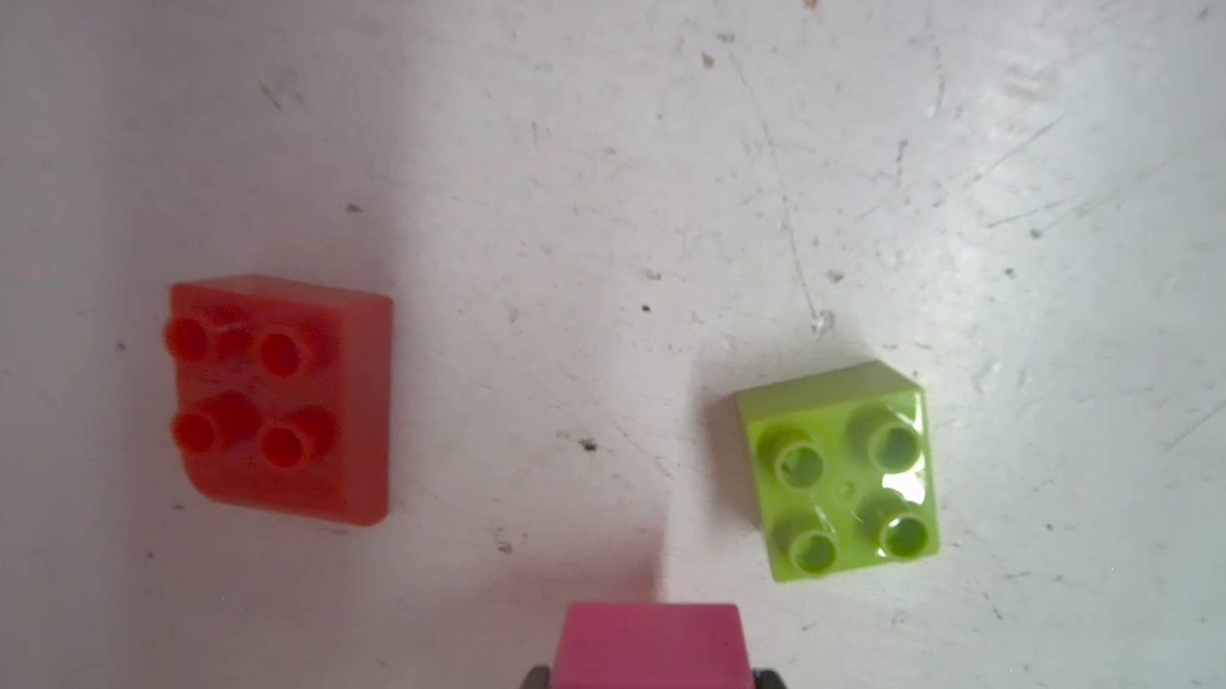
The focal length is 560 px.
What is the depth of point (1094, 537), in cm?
12.2
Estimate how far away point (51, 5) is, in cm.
10.5
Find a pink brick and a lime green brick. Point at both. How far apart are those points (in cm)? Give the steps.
Pink brick: at (649, 669), depth ≈ 8.8 cm
Lime green brick: at (838, 432), depth ≈ 10.0 cm
Gap across the image ≈ 4.8 cm
Depth gap = 10.0 - 8.8 = 1.2 cm
Straight-line distance = √(gap across the image² + depth gap²) = √(4.8² + 1.2²) = 4.9 cm
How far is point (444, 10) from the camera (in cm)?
10.2
